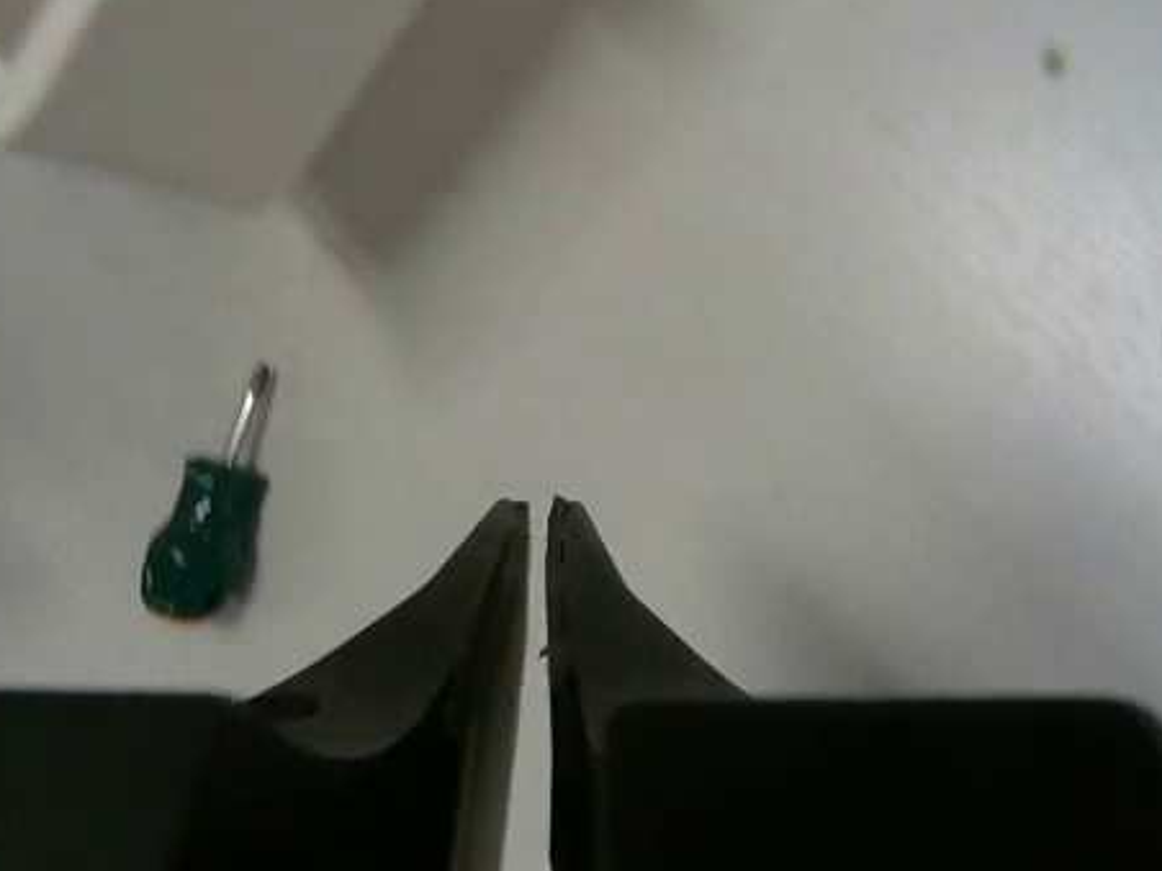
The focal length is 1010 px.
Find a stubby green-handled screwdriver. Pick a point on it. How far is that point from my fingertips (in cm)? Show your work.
Where the fingertips would meet: pixel (539, 525), depth ≈ 14.9 cm
Stubby green-handled screwdriver: pixel (201, 553), depth ≈ 35.8 cm
Forward = object depth − fingertip depth = 35.8 − 14.9 = 20.9 cm
Right of the fingertips ≈ -12.9 cm
Down from the fingertips ≈ 3.3 cm
Total distance = √(forward² + right² + down²) = √(20.9² + (-12.9)² + 3.3²) = 24.8 cm
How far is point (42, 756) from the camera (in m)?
0.03
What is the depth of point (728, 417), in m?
0.29
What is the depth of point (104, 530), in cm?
42.4
